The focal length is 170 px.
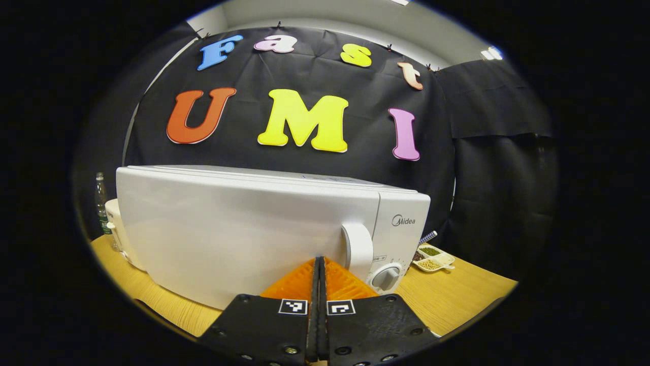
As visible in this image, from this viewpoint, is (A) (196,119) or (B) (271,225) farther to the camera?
(A) (196,119)

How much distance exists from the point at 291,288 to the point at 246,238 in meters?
0.060

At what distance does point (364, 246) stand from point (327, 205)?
5.0 cm

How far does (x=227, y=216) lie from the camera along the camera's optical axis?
113mm

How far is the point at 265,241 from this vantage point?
12.1 cm

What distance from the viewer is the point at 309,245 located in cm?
12.9

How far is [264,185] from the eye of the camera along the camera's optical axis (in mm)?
120

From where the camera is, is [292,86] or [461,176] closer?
[292,86]

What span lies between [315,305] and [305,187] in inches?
3.76

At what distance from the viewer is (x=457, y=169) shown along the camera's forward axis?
2.243 ft

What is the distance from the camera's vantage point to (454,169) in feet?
2.312

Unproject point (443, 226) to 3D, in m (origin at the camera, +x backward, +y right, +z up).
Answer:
(-0.707, 0.684, -0.274)

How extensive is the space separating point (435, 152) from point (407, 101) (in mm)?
327

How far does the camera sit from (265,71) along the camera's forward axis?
20.12 inches

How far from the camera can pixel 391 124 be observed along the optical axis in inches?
24.31

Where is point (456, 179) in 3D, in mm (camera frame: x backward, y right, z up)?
(-696, 764, 31)

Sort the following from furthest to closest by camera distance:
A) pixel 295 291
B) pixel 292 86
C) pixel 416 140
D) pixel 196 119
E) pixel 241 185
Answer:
pixel 416 140 → pixel 292 86 → pixel 196 119 → pixel 241 185 → pixel 295 291

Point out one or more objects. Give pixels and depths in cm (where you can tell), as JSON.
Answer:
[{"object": "door handle", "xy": [358, 249], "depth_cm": 11.7}, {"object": "bottle", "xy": [101, 203]}, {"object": "wooden tabletop", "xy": [456, 295]}, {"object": "round dial", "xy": [387, 277], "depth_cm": 13.7}, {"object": "white microwave oven", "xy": [244, 229], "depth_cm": 11.6}]
